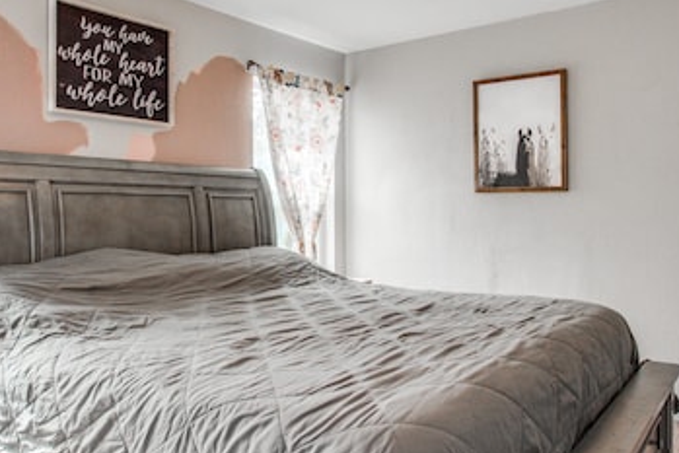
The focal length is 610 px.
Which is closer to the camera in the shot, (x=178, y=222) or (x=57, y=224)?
(x=57, y=224)

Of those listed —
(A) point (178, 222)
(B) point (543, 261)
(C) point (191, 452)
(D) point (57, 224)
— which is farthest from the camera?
(B) point (543, 261)

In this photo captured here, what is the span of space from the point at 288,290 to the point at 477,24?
2.48m

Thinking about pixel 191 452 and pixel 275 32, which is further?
pixel 275 32

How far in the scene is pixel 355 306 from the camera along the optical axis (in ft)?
8.12

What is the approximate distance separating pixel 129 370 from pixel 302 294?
1.28 metres

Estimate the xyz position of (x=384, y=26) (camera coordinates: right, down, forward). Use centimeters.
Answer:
(30, -139, 420)

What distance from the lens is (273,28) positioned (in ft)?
13.7

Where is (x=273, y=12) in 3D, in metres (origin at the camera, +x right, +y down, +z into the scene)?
(-0.43, -1.38, 3.87)

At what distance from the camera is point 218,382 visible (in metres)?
1.38

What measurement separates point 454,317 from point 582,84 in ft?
7.49

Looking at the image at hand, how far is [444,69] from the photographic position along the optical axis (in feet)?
14.5

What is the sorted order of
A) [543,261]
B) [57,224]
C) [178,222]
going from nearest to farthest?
[57,224], [178,222], [543,261]

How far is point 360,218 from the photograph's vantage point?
487 centimetres

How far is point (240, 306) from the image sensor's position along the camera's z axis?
240cm

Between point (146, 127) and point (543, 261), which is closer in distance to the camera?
point (146, 127)

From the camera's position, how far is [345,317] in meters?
2.23

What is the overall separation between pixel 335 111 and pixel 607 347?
294cm

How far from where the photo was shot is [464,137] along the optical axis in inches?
171

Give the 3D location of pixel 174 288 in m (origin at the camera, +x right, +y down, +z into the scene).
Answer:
(-0.70, 0.26, 2.55)

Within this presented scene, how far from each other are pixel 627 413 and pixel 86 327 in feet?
5.58

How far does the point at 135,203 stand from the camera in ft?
9.96

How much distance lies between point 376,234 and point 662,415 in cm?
267
